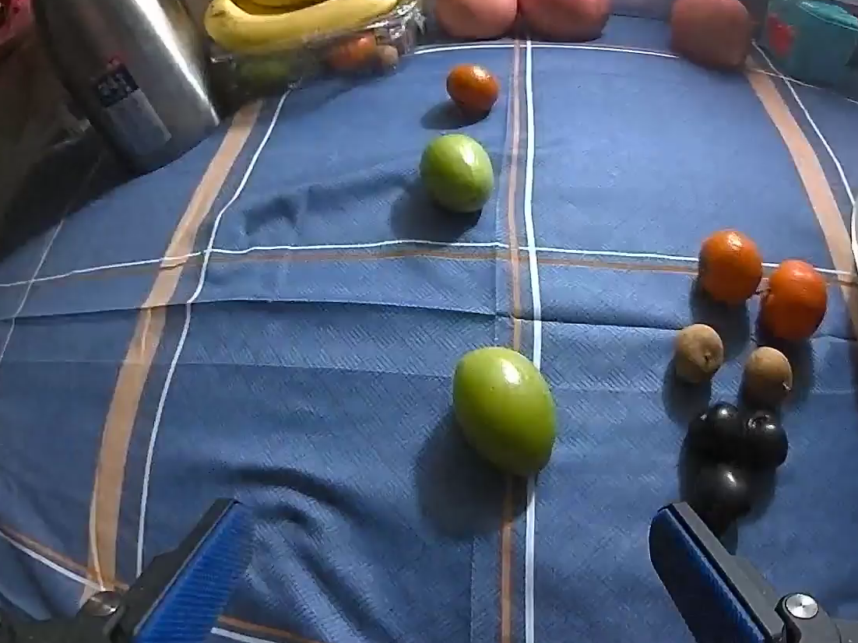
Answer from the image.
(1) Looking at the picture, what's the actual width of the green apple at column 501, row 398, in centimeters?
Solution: 3.9
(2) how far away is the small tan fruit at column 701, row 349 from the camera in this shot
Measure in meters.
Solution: 0.189
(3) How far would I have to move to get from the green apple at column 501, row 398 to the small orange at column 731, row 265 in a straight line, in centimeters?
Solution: 13.1
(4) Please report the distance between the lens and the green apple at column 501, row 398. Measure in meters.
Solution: 0.180
